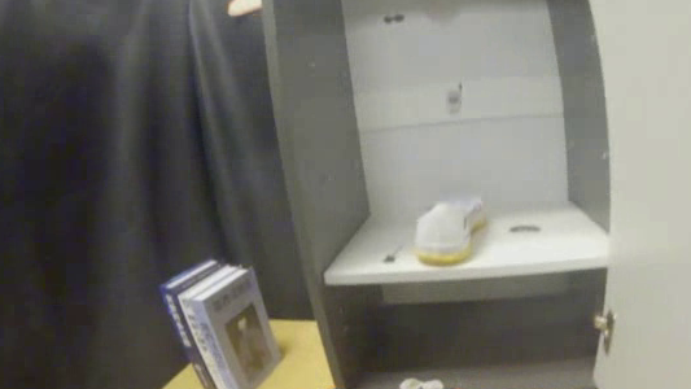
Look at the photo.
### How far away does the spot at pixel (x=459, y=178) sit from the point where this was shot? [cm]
68.5 centimetres

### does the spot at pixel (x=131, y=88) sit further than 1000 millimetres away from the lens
nope

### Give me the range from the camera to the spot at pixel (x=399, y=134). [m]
0.696 metres

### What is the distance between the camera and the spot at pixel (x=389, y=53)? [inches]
26.4 inches

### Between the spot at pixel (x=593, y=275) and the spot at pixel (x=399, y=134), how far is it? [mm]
396 millimetres

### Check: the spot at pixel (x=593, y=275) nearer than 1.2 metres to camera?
yep

